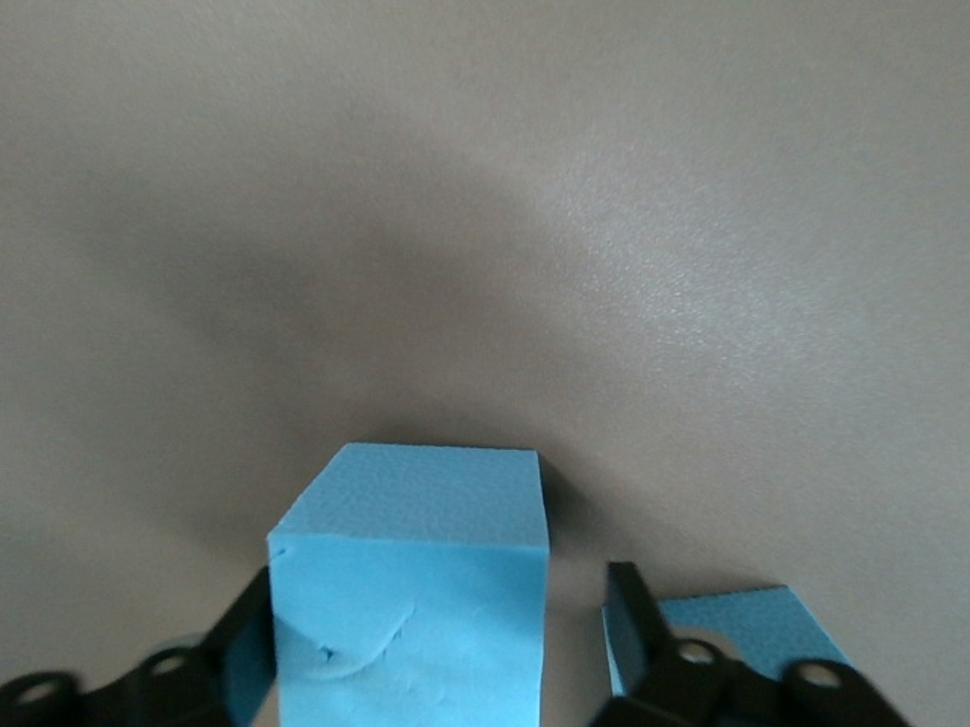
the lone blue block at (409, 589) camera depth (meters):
0.120
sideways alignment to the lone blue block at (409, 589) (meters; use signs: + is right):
-0.006
